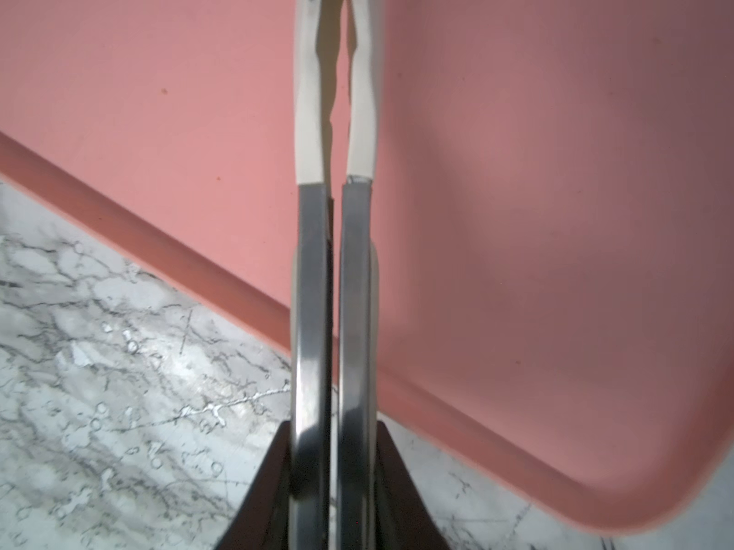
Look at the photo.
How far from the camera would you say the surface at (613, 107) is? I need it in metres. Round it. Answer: 0.12m
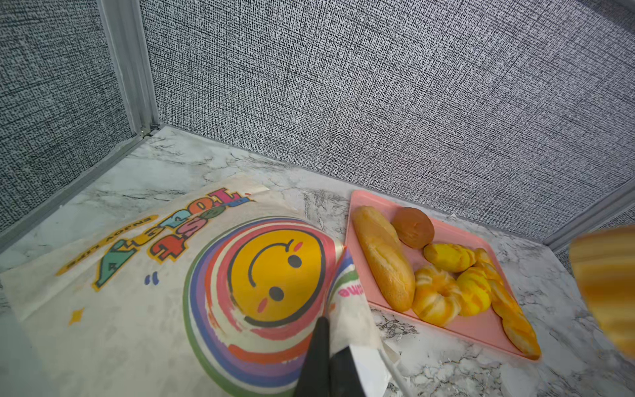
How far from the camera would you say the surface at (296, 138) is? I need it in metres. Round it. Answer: 0.54m
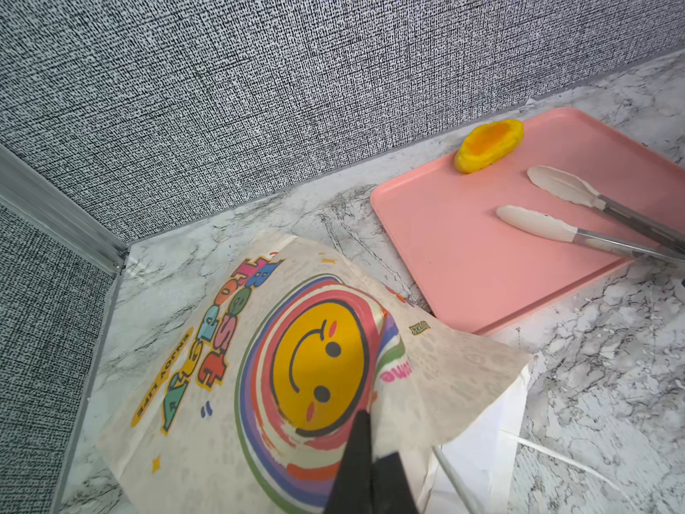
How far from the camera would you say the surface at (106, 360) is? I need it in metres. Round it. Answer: 0.40m
